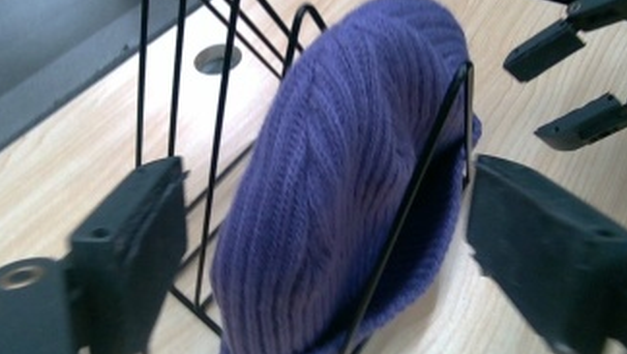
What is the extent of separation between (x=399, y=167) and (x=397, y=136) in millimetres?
13

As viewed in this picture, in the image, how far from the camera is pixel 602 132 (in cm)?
22.6

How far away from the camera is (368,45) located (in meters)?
0.134

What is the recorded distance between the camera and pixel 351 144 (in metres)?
0.132

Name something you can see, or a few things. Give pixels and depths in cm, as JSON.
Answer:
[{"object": "purple knitted beanie", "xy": [337, 167], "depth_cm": 13.1}]

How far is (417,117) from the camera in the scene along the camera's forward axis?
6.63 inches

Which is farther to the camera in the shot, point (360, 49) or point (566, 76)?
point (566, 76)

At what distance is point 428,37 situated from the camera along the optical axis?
166mm

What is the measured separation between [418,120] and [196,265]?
0.189 meters

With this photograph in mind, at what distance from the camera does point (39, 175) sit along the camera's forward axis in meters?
0.340

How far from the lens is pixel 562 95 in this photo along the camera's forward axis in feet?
1.184

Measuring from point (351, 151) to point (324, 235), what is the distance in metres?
0.030

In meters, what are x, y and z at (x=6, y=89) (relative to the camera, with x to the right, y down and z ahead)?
(-0.988, -0.279, 1.257)

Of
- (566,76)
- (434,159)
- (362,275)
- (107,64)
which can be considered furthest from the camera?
(107,64)

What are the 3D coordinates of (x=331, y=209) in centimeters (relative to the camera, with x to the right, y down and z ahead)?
(0.6, 1.1, 13.8)

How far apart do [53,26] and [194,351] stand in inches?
63.67

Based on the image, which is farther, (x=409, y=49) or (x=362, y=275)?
(x=362, y=275)

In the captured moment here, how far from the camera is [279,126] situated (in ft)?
0.432
